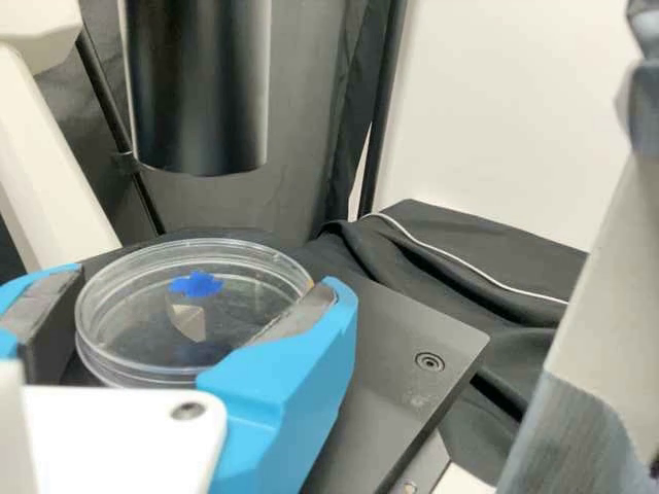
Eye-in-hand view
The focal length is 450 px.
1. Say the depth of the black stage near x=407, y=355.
Approx. 19.4 cm.
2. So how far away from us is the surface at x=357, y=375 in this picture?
Approx. 18.3 cm.
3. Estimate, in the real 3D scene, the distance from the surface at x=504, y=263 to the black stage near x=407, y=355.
Approx. 50.7 cm.
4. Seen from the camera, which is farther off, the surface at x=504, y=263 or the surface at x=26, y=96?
The surface at x=504, y=263.
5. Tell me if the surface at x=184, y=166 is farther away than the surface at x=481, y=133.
No.
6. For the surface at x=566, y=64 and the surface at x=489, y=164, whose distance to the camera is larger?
The surface at x=489, y=164.
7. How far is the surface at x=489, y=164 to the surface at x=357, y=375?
Approx. 74.7 cm.
